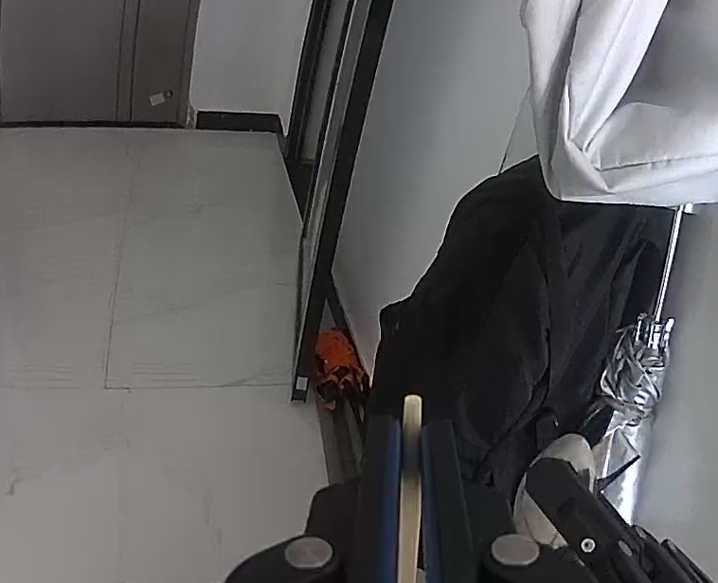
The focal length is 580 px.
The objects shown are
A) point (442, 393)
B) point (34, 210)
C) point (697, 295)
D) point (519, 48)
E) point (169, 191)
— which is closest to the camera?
point (697, 295)

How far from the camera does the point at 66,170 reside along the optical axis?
1.792 meters

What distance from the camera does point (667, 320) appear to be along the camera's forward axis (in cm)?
42.4

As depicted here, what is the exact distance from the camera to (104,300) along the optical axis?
1319mm

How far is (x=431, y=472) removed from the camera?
103mm

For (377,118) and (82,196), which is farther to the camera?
(82,196)

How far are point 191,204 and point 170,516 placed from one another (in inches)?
42.61

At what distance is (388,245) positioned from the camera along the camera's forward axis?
108.5cm

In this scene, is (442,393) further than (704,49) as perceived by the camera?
Yes

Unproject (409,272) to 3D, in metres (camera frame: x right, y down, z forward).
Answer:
(0.087, -0.033, 1.005)

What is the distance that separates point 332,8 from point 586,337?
5.712 feet

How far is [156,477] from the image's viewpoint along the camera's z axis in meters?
0.965

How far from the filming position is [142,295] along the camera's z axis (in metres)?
1.363

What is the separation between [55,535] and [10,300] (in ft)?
2.170

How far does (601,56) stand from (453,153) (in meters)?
0.554

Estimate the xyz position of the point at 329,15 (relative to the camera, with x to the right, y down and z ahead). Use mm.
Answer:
(-115, -944, 1844)

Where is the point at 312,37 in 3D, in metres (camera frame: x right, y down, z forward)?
(-0.180, -0.911, 1.958)

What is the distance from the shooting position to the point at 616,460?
41.5cm

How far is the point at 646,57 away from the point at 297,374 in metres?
0.914

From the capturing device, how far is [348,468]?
103.1 centimetres

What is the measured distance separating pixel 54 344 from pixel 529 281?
109.9 centimetres

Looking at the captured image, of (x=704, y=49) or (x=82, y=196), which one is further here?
(x=82, y=196)

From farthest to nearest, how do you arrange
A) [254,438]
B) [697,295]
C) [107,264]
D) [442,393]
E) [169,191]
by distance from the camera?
[169,191] → [107,264] → [254,438] → [442,393] → [697,295]
